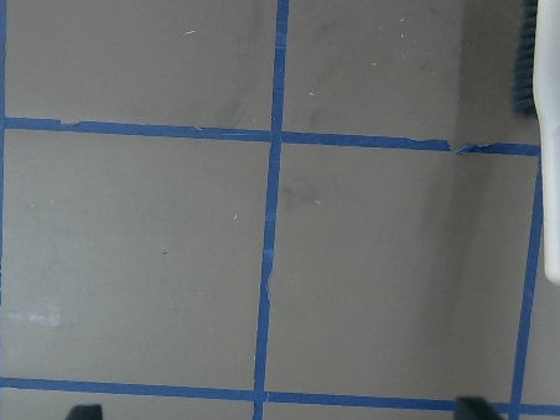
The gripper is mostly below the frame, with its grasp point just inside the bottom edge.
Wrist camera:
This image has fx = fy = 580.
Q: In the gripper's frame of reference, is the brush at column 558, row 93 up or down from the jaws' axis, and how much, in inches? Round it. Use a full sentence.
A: The up/down offset of the brush at column 558, row 93 from the tool axis, in the gripper's frame, is 5 inches up.
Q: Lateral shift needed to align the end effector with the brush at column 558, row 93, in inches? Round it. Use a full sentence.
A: Measured sideways from the fingers, the position of the brush at column 558, row 93 is 9 inches right.
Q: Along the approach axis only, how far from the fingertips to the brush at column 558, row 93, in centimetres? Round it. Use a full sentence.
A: Counting only the direction the gripper points, the brush at column 558, row 93 is ahead of the jaw tips by 30 centimetres.
